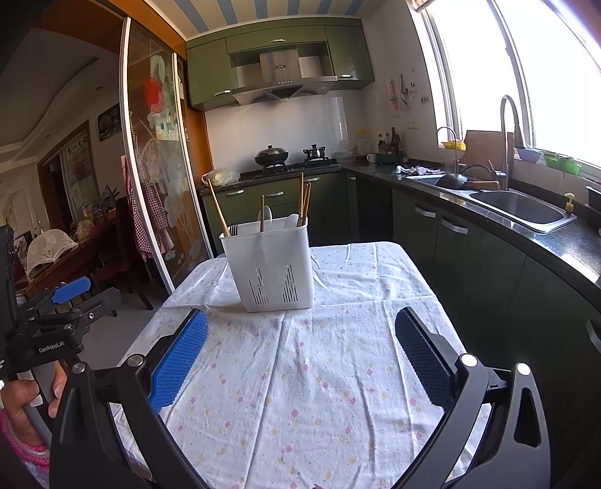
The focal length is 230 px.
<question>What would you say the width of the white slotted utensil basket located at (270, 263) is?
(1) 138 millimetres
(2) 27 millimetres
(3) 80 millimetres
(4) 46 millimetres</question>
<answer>1</answer>
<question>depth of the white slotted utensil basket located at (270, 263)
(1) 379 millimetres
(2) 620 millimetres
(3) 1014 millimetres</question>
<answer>1</answer>
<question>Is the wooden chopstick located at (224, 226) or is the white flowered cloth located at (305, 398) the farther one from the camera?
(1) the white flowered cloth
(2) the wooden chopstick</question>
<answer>2</answer>
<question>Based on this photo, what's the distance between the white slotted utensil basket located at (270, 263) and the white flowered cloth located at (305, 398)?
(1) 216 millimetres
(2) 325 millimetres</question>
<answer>1</answer>
